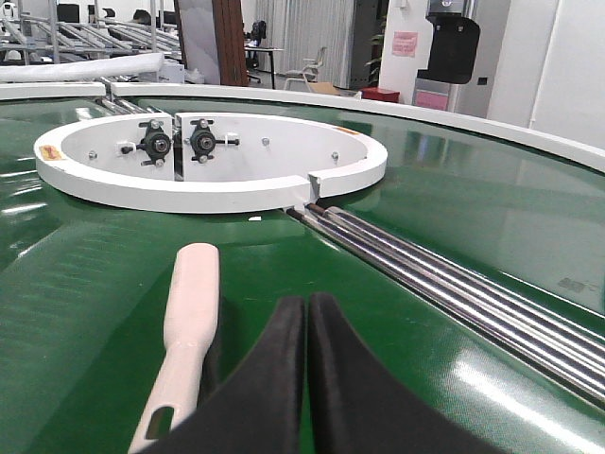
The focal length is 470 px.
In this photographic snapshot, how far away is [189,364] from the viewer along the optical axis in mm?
271

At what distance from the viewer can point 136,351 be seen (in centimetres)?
37.6

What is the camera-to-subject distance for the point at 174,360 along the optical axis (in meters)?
0.274

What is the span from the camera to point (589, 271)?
1.897 feet

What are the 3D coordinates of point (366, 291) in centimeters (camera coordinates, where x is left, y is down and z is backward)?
(-6.4, 8.4, -48.8)

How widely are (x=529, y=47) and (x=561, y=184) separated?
275.0 cm

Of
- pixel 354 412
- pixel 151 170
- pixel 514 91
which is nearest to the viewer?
pixel 354 412

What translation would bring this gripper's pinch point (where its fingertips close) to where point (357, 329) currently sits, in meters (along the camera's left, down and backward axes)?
(-0.048, 0.078, -0.305)

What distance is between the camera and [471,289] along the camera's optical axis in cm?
50.9

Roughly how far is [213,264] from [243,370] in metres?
0.334

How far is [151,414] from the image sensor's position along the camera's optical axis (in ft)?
0.707

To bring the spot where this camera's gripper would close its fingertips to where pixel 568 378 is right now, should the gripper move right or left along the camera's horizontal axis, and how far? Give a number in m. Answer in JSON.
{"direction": "right", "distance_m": 0.215}

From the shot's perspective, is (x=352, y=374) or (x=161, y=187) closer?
(x=352, y=374)

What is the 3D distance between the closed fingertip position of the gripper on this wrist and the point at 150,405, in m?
0.144

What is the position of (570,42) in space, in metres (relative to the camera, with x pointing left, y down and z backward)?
(-1.711, -1.097, -3.041)

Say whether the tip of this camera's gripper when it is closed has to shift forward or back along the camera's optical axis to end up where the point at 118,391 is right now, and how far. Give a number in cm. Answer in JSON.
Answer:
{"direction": "forward", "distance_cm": 21.5}

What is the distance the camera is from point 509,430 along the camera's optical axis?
329 mm

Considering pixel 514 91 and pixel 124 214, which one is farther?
pixel 514 91

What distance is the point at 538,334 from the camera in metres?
0.443

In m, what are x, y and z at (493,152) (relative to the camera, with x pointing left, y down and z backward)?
(-0.464, -0.145, -1.156)

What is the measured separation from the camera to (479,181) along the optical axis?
0.918m

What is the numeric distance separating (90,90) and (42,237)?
102.1 cm

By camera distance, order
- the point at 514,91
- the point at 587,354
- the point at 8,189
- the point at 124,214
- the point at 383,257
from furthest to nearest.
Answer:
the point at 514,91, the point at 8,189, the point at 124,214, the point at 383,257, the point at 587,354

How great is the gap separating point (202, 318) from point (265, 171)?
2.789 feet

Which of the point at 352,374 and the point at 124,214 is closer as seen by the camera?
the point at 352,374

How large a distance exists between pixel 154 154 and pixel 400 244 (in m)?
0.657

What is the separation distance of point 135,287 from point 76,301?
0.054 meters
